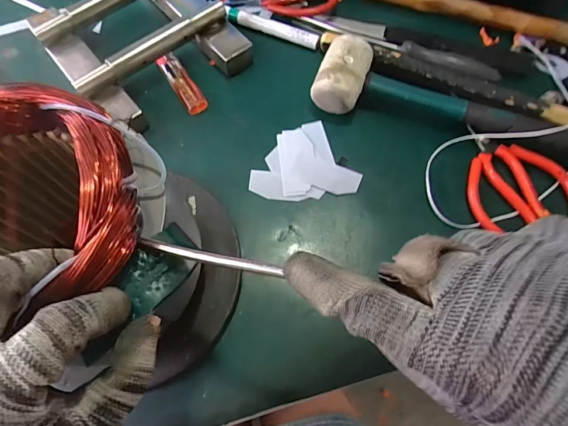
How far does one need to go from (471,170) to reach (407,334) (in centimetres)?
29.4

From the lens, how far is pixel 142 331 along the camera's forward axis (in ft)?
0.613

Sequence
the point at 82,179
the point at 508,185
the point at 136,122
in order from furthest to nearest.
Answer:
the point at 136,122 → the point at 508,185 → the point at 82,179

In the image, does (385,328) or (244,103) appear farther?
(244,103)

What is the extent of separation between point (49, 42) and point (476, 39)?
1.522 feet

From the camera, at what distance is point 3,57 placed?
0.444 metres

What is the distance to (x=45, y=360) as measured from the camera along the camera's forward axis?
0.488 ft

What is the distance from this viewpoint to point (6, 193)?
0.818 ft

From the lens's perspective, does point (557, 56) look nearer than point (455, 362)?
No

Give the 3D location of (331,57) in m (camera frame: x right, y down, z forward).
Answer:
(0.046, -0.153, 0.387)

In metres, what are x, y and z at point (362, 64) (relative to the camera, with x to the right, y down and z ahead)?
(0.077, -0.146, 0.386)

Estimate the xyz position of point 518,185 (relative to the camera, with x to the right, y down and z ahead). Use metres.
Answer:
(0.211, -0.025, 0.358)

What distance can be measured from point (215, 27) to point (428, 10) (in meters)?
0.242

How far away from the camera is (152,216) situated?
0.220m

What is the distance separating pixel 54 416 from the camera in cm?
16.6

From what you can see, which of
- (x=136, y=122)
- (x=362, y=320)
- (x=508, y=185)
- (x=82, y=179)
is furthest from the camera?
(x=136, y=122)

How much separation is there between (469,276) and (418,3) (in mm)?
423

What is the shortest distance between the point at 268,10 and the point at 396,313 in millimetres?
431

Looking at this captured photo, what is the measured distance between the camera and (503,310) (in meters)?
0.118

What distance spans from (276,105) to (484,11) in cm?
25.3

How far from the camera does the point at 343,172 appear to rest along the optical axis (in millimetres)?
386

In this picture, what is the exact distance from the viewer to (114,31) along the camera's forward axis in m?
0.470

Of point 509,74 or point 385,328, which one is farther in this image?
point 509,74
